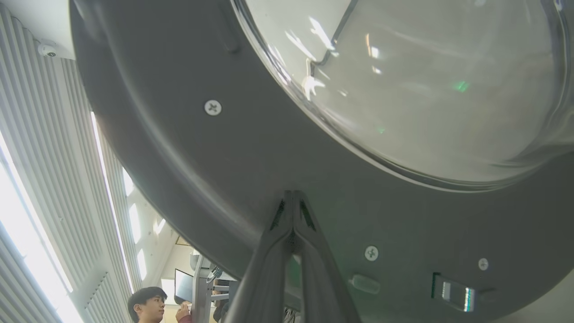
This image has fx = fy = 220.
How far apart, point to point, are the surface at (236,176) and the surface at (228,102)? No need to be exact. Tell me briefly. Best guess: 3 cm.
Distance between the surface at (239,122) and the surface at (396,247) please
No need to be exact. Tell me briefly. About 10 cm, straight-line.
Depth reading at the surface at (396,247)? No need to be exact. Tell me briefly. 11 cm from the camera.
Distance from the surface at (234,158) to the surface at (264,133)? No need to be exact. Tell me briefly. I get 2 cm.
What is the depth value of the surface at (228,102)? No need to be exact. Tell me briefly. 10 cm from the camera.
The surface at (236,176) — depth? No need to be exact. Tell me briefly. Looks like 10 cm.
